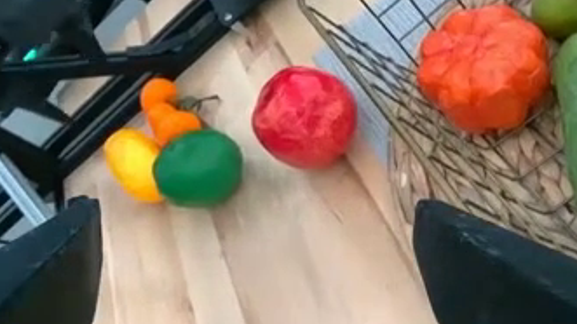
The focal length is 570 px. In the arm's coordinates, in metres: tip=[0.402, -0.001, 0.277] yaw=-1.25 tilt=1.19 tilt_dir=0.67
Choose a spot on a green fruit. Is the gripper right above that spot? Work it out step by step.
Green fruit: pixel (196, 169)
Going straight down, the gripper lands: below the image
Gap right in the image ≈ -0.219 m
Gap up in the image ≈ 0.231 m
Image right, in the arm's axes = (cos(yaw), sin(yaw)) = (cos(-1.25), sin(-1.25)) = (0.315, -0.949)
Image up, in the arm's axes = (-sin(yaw), cos(yaw)) = (0.949, 0.315)
Move = gap right · image right + gap up · image up = -0.219 · (0.315, -0.949) + 0.231 · (0.949, 0.315) = (0.150, 0.281) m
Target = tip + move = (0.402, -0.001) + (0.150, 0.281) = (0.552, 0.280) m
Distance to move = √(0.150² + 0.281²) = 0.319 m
Lined up (within 0.02 m)? 0.319 ≥ 0.02, so no
